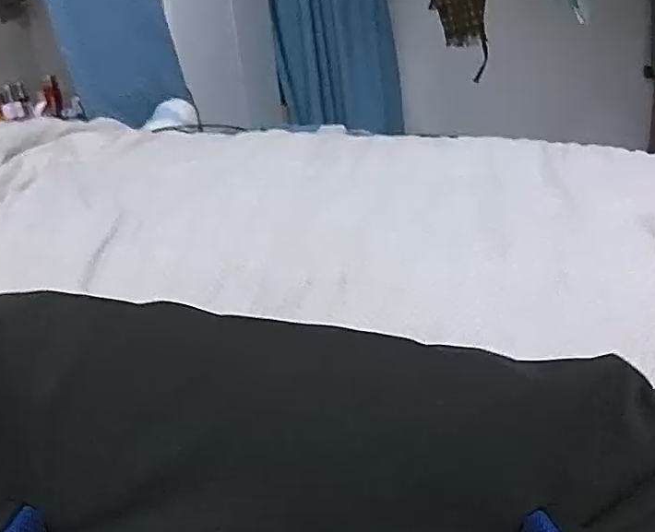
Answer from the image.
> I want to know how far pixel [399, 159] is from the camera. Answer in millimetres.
666
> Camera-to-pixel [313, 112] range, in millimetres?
2060
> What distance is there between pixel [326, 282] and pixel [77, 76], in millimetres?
766
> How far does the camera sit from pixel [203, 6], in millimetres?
1411
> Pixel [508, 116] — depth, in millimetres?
2085
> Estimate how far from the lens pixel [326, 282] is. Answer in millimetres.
460
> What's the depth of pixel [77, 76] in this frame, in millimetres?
949
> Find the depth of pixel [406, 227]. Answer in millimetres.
526
